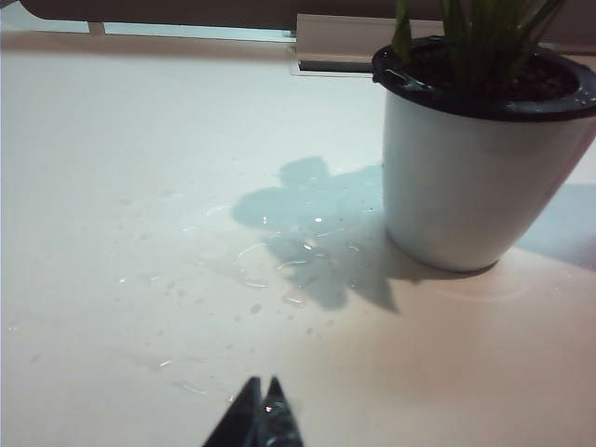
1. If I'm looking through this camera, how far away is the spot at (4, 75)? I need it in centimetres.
Around 52.3 cm.
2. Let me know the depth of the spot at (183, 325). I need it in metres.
I'd say 0.250 m.
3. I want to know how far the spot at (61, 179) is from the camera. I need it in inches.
It's 14.1 in away.
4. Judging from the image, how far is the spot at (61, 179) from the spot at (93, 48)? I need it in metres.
Best guess: 0.357 m.
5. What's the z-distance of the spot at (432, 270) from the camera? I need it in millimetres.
The camera is 302 mm from the spot at (432, 270).
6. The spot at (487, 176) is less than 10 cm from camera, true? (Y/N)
N
